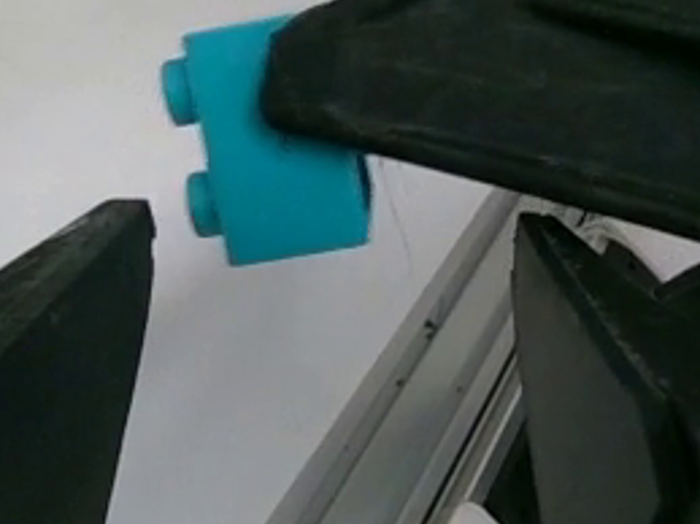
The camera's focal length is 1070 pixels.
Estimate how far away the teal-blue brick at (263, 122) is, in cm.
14.1
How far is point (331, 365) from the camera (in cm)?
46.2
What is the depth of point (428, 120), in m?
0.132
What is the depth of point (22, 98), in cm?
43.5
